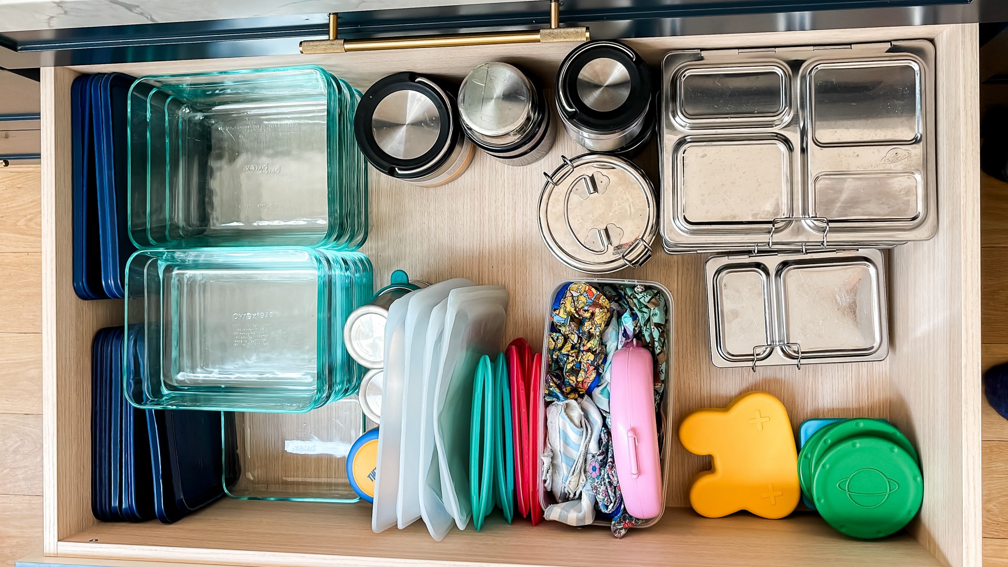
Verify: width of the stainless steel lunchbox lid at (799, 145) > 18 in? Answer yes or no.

no

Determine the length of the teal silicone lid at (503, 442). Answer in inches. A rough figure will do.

approximately 6 in

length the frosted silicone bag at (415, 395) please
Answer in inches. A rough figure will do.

approximately 9 in

